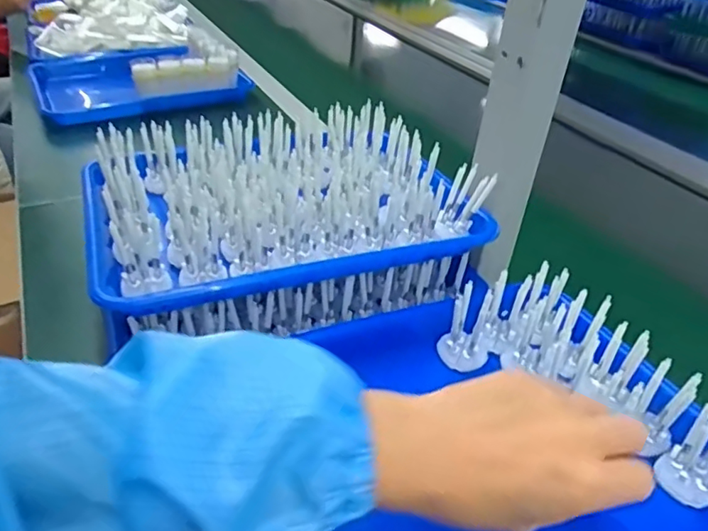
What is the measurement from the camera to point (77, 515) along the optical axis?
0.731 feet

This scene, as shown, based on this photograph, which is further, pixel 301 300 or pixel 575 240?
pixel 575 240

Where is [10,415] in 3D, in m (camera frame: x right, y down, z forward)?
(-0.137, 0.060, 0.218)

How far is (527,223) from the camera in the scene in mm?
1278

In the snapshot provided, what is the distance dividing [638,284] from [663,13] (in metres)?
0.588

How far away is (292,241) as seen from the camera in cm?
45.8

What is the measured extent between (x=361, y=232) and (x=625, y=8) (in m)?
1.165

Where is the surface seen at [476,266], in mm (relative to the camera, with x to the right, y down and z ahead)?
(114, 1, 540)

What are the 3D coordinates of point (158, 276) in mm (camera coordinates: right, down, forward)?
(-147, 8, 417)

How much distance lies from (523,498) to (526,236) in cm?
107.5

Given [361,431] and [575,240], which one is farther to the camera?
[575,240]

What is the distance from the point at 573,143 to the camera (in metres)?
1.203

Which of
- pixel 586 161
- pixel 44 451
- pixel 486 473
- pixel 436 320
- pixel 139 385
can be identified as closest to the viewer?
pixel 44 451

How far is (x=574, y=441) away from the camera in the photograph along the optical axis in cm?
27.4

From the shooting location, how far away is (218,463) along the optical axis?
233 millimetres

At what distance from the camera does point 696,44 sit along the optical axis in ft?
4.002

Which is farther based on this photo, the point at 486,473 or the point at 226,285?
the point at 226,285

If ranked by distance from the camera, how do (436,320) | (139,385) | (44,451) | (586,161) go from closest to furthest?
(44,451)
(139,385)
(436,320)
(586,161)

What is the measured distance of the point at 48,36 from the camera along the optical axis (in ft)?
3.218

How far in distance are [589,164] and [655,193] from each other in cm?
14.9

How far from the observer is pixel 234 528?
239 millimetres

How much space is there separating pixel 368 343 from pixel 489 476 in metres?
0.177

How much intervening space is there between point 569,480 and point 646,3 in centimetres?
132.8
